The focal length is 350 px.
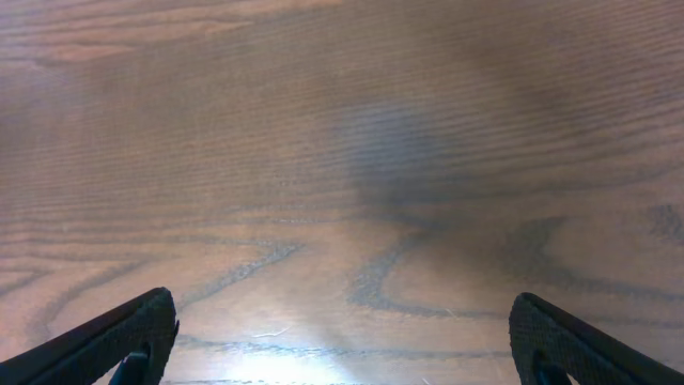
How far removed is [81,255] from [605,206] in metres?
0.35

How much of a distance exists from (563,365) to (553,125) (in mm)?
188

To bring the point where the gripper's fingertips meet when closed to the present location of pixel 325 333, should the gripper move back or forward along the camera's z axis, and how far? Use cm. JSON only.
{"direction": "forward", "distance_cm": 11.5}

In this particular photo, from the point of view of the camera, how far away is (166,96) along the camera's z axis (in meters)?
0.27

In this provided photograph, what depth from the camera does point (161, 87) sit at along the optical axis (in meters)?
0.28

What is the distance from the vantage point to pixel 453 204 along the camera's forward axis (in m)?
0.21

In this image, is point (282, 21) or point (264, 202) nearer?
point (264, 202)

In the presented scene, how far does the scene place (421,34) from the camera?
0.808 ft

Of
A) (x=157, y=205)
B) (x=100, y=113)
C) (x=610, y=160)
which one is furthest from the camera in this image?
(x=100, y=113)

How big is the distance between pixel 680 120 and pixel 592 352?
8.71 inches

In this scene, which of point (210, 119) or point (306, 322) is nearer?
point (306, 322)

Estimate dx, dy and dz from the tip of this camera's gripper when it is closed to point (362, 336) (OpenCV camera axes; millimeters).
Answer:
(14, 51, 111)

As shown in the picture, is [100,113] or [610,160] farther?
[100,113]

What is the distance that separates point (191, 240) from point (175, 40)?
16.8 centimetres

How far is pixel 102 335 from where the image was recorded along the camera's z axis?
0.07 metres

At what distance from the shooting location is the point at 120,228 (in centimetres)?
25.1

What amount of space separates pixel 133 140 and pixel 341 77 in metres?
0.17

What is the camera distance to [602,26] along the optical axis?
225 mm

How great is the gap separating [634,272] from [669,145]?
0.257 feet

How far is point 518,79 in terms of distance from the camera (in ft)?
0.74

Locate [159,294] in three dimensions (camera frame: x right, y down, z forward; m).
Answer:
(-0.047, 0.027, 0.091)

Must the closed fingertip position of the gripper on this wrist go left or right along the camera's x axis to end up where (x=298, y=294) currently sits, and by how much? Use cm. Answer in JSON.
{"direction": "left", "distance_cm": 2.5}

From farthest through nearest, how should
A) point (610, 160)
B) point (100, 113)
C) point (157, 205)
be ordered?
point (100, 113) > point (157, 205) > point (610, 160)

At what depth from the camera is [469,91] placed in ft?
0.76

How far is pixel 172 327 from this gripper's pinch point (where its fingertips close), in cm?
4.7

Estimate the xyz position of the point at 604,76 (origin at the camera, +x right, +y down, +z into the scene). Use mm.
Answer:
(168, -72, 217)

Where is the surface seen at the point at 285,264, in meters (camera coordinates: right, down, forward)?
(-0.034, 0.047, 0.223)
